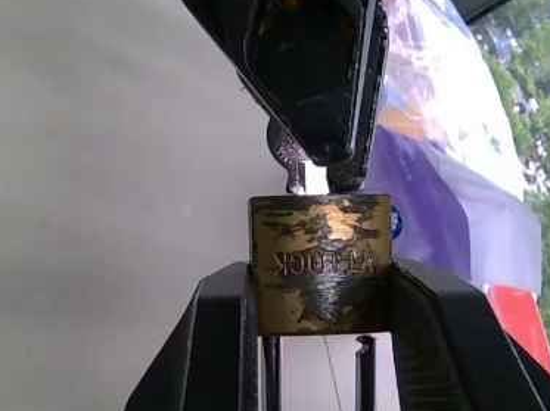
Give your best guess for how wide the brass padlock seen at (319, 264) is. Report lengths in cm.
2.4 centimeters
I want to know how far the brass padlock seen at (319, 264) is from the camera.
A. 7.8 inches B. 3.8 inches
B
